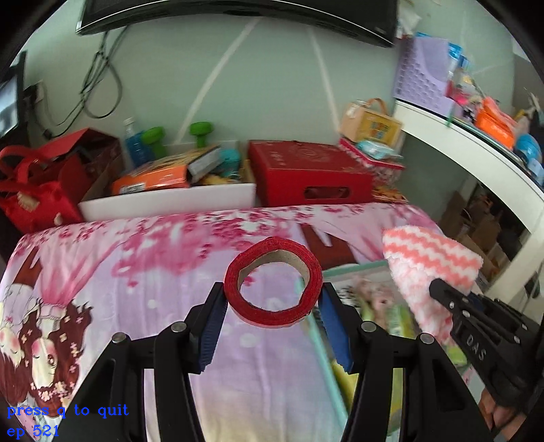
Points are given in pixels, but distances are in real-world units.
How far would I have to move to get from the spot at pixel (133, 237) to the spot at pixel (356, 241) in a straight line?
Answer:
~40.3 cm
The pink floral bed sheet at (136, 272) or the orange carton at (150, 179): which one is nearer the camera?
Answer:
the pink floral bed sheet
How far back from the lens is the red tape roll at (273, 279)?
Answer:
~28.9 cm
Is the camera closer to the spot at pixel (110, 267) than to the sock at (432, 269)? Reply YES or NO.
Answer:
NO
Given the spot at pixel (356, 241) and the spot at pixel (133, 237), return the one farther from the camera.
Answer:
the spot at pixel (356, 241)
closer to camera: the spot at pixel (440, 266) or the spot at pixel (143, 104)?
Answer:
the spot at pixel (440, 266)
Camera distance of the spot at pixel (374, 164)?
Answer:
~58.3 cm
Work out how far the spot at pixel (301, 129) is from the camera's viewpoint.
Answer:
~65.9 cm
